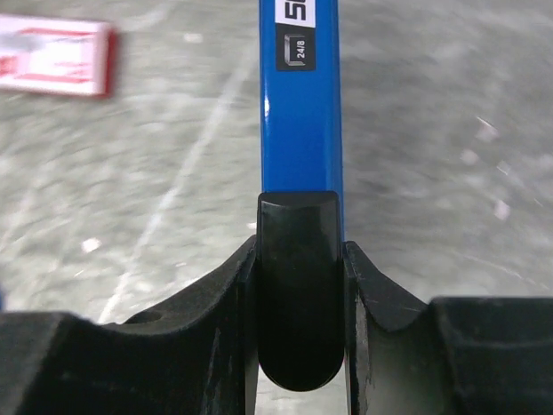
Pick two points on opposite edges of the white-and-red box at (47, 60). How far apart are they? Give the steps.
Physical size: about 4.0 cm
Edges: (45, 91), (50, 18)
Size in the image = sqrt((50 - 45)^2 + (91 - 18)^2) = 73 px
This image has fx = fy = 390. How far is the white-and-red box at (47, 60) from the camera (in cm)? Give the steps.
Distance from the camera = focal length * physical size / size in the image = 390 * 4.0 / 73 = 21.4 cm
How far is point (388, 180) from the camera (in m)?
0.201
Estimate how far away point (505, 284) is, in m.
0.196
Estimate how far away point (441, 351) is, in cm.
3.9
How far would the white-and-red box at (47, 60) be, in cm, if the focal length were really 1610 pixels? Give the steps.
Distance from the camera = focal length * physical size / size in the image = 1610 * 4.0 / 73 = 88.2 cm
